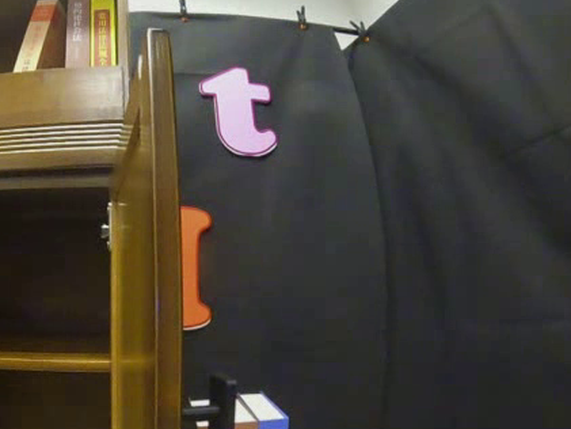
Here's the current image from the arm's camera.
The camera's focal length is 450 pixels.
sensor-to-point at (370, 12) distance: 192.2 cm.
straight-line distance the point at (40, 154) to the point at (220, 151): 66.7 cm.
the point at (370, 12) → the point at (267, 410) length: 202.6 cm.
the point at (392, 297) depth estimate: 110.5 cm.
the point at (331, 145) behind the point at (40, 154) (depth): 74.2 cm.
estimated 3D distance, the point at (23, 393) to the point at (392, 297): 89.7 cm.
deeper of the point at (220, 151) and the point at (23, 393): The point at (220, 151).
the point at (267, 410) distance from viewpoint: 54.1 cm.
